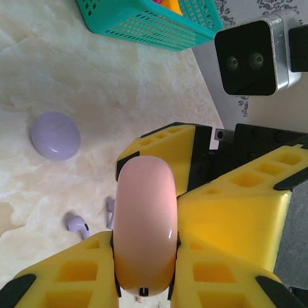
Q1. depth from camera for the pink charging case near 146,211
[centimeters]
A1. 7.3 cm

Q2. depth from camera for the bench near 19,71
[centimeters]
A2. 25.2 cm

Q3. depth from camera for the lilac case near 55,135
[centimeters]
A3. 23.7 cm

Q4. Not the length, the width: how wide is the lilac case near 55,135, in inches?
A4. 1.9 in

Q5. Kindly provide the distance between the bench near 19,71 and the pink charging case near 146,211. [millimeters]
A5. 240 mm

